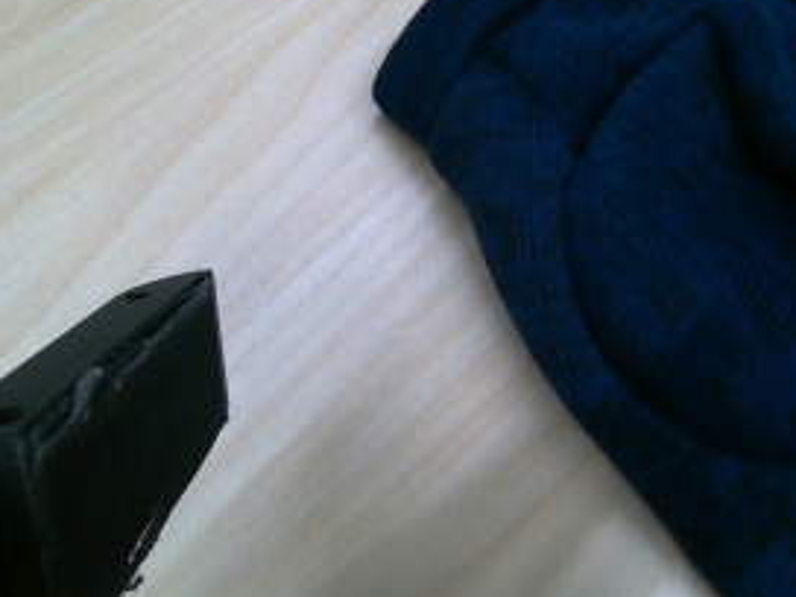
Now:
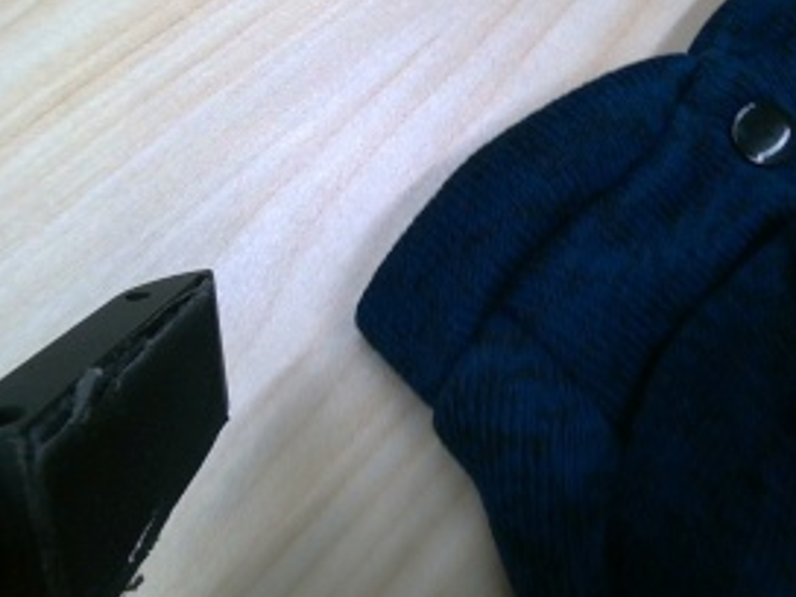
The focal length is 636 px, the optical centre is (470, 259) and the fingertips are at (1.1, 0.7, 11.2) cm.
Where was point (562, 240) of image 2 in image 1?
[530, 9]
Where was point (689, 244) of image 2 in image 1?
[632, 23]
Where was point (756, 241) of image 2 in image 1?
[686, 25]
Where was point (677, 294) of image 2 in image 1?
[620, 53]
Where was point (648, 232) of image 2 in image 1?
[598, 11]
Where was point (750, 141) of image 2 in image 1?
out of view
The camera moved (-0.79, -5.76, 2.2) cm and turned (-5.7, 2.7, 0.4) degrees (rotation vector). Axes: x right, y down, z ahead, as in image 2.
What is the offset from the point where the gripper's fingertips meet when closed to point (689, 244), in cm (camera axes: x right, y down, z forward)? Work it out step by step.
In image 1: (632, 23)
Lens distortion: small
Without the rotation = (632, 23) rotated by (5.7, -2.7, -0.4) degrees = (605, -50)
Disparity in y = -50 - 244 = -294 px
Pixels from centre = -50 - 259 = -309 px
Depth = (focal length · move down - pixels from centre · move ahead) / disparity = (636 · (-5.76) - (-309) · 2.2) / (-294) = (-3663.36 - (-679.8)) / (-294) = -2983.56 / (-294) = 10.1 cm
Right of the camera = (x - centre x) · depth / focal length = (689 - 470) · 10.1 / 636 = 3.5 cm
Down from the camera = (y - centre y) · depth / focal length = (244 - 259) · 10.1 / 636 = -0.2 cm
From the fingertips = (right, down, depth) - fingertips = (3.5, -0.2, 10.1) - (1.1, 0.7, 11.2) = (2.4, -0.9, -1.1) cm
Between the fingers? maybe
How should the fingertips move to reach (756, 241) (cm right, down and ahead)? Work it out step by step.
In image 1: (686, 25)
Lens distortion: small
Without the rotation = (686, 25) rotated by (5.7, -2.7, -0.4) degrees = (660, -47)
Disparity in y = -47 - 241 = -288 px
Pixels from centre = -47 - 259 = -306 px
Depth = (focal length · move down - pixels from centre · move ahead) / disparity = (636 · (-5.76) - (-306) · 2.2) / (-288) = (-3663.36 - (-673.2)) / (-288) = -2990.16 / (-288) = 10.4 cm
Right of the camera = (x - centre x) · depth / focal length = (756 - 470) · 10.4 / 636 = 4.7 cm
Down from the camera = (y - centre y) · depth / focal length = (241 - 259) · 10.4 / 636 = -0.3 cm
From the fingertips = (right, down, depth) - fingertips = (4.7, -0.3, 10.4) - (1.1, 0.7, 11.2) = (3.6, -1.0, -0.8) cm
Between the fingers? maybe
